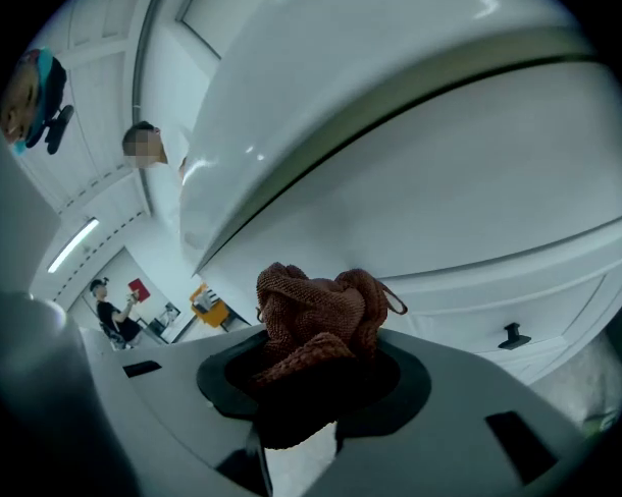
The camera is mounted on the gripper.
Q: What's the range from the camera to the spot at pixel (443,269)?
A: ~80 millimetres
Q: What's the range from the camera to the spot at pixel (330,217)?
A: ~94 millimetres
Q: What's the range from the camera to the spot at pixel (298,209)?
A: ~101 millimetres
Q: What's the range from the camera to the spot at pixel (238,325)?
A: ~1860 millimetres
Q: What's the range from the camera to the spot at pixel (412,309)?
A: ~112 millimetres
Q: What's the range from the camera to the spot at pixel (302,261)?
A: ~138 millimetres
